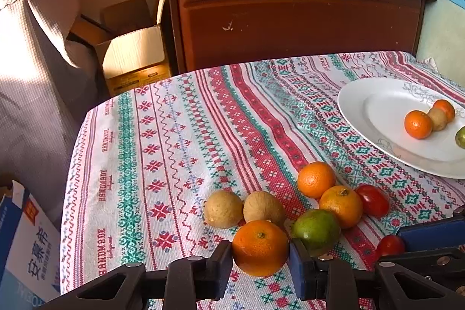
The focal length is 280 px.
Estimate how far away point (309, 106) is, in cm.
31.1
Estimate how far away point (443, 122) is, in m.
0.27
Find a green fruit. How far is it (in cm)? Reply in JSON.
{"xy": [317, 231], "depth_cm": 16.3}
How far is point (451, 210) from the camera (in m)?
0.20
